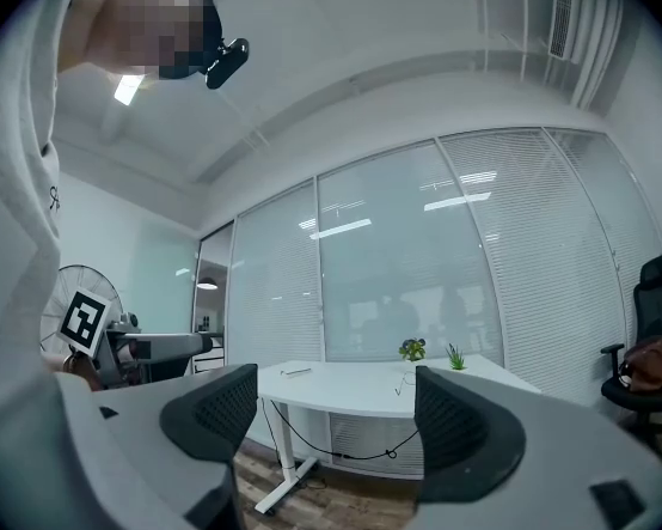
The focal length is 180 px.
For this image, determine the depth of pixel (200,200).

Its depth is about 8.4 feet.

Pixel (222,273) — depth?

Depth: 6.3 feet.

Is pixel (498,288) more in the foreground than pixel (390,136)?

yes

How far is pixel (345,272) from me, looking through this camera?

Roughly 4.0 feet from the viewpoint.

